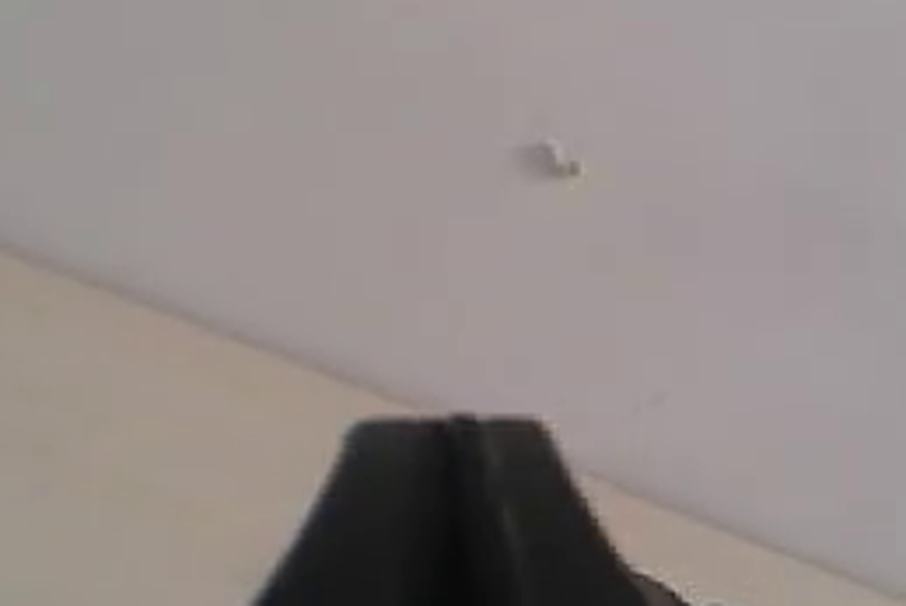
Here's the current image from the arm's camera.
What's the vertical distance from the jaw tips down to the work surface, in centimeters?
24.8 cm
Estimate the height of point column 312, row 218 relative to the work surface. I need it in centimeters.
6.2 cm
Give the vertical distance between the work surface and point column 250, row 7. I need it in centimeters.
13.4 cm
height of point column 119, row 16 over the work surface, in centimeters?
11.0 cm
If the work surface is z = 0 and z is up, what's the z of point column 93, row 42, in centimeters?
9.6 cm
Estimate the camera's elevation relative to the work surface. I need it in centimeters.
30.5 cm
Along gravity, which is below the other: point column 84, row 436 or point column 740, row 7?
point column 84, row 436
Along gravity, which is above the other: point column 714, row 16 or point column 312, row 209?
point column 714, row 16
